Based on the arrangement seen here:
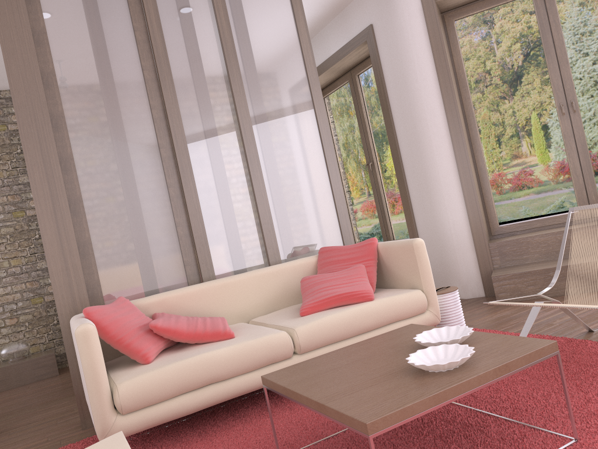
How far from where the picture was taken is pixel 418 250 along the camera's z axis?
3422mm

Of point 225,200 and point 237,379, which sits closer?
point 237,379

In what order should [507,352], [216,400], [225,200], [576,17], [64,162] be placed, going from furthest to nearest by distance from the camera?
[576,17]
[225,200]
[64,162]
[216,400]
[507,352]

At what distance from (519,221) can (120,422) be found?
400 centimetres

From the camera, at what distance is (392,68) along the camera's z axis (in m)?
5.19

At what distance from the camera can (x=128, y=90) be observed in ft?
12.6

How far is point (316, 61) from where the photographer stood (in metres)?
6.42

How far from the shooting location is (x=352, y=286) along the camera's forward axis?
3.35 meters

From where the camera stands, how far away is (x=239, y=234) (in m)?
4.05

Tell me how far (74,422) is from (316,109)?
3004 mm

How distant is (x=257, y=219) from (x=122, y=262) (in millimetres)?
1064

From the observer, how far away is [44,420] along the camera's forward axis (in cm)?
381

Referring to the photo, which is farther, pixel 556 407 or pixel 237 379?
pixel 237 379

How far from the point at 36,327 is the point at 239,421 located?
397cm

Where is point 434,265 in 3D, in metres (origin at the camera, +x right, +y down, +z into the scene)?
(1.36, 0.41, 5.19)

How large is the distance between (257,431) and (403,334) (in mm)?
913

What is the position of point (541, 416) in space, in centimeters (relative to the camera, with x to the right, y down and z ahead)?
(100, 79, 214)

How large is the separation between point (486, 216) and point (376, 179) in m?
1.58

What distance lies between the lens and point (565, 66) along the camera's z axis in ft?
15.5

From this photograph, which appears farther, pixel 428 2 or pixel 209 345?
pixel 428 2

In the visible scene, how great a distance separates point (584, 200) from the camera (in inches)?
186

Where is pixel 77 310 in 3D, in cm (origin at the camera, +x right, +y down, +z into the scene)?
(-146, 57, 343)

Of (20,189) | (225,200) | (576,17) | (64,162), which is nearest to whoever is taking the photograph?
(64,162)
